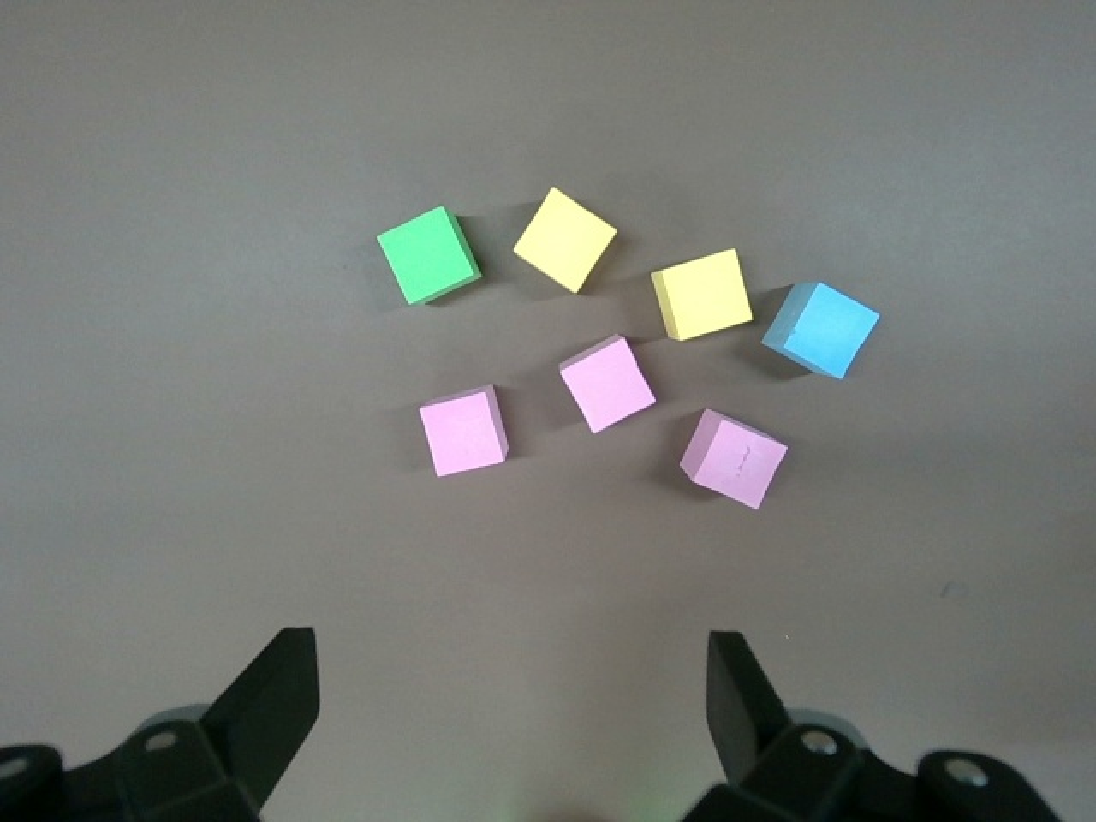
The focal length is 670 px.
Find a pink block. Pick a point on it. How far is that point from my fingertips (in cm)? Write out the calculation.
Where the fingertips would meet: at (511, 669), depth ≈ 16.4 cm
Pink block: at (603, 377), depth ≈ 55.6 cm
Forward = object depth - fingertip depth = 55.6 - 16.4 = 39.2 cm
Right of the fingertips ≈ 5.2 cm
Down from the fingertips ≈ -9.6 cm
Total distance = √(forward² + right² + down²) = √(39.2² + 5.2² + (-9.6)²) = 40.7 cm
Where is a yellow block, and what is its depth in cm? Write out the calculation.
Location: (565, 238)
Opposite edges: (533, 219), (595, 261)
Apparent span = √((595 - 533)² + (261 - 219)²) = 75 px
True span ≈ 6.1 cm
Distance from the camera = focal length · true span / apparent span = 670 · 6.1 / 75 = 54.5 cm
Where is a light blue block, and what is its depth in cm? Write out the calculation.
Location: (819, 329)
Opposite edges: (783, 307), (857, 349)
Apparent span = √((857 - 783)² + (349 - 307)²) = 85 px
True span ≈ 7.3 cm
Distance from the camera = focal length · true span / apparent span = 670 · 7.3 / 85 = 57.5 cm
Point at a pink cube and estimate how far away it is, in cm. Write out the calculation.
Location: (466, 435)
Opposite edges: (455, 395), (474, 468)
Apparent span = √((474 - 455)² + (468 - 395)²) = 75 px
True span ≈ 6.4 cm
Distance from the camera = focal length · true span / apparent span = 670 · 6.4 / 75 = 57.2 cm
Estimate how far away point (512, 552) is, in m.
0.646
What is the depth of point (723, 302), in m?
0.546
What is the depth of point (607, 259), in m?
0.600
